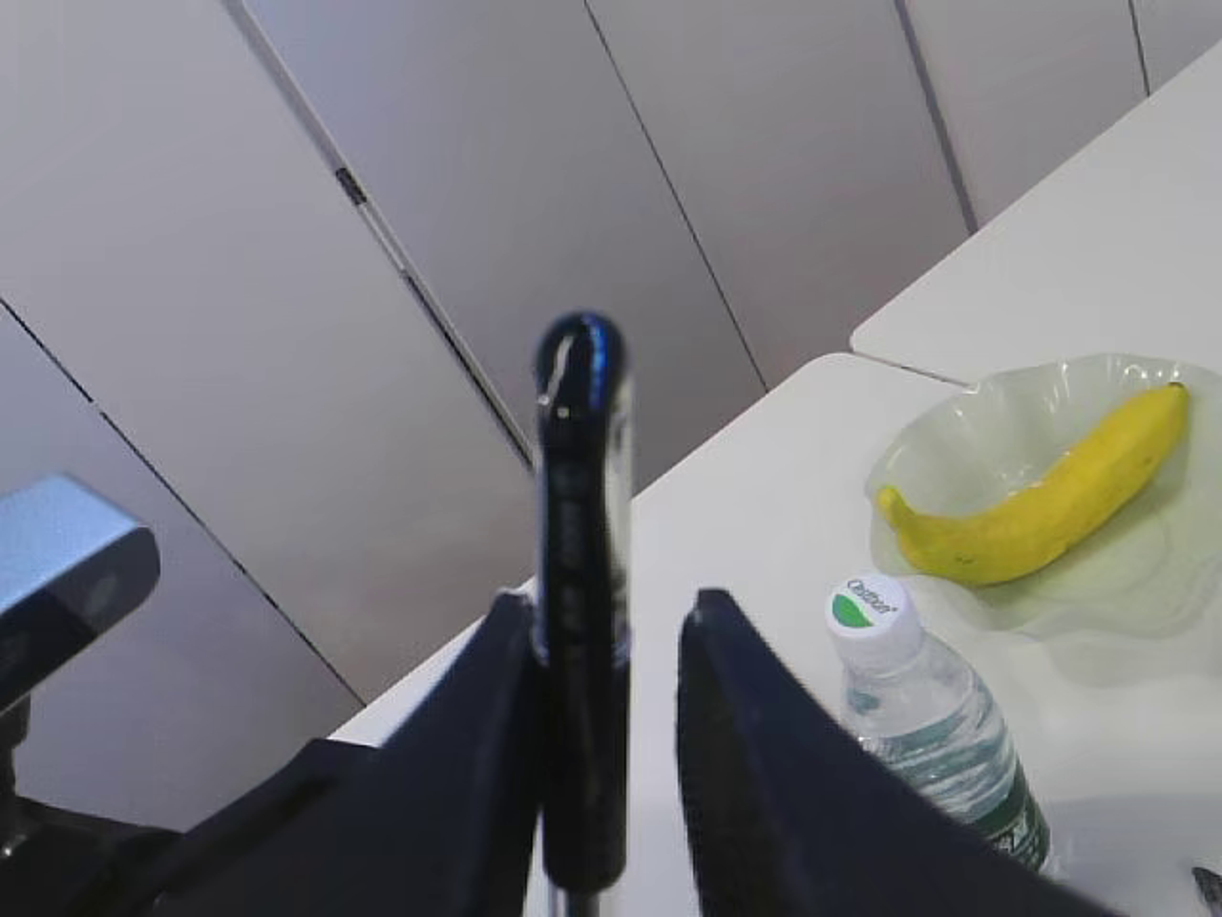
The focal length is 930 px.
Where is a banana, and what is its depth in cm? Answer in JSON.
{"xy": [1041, 505], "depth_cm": 54.3}
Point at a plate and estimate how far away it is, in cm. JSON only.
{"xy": [993, 392], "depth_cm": 62.0}
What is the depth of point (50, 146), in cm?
104.3
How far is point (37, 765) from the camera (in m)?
1.215
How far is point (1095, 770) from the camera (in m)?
0.444
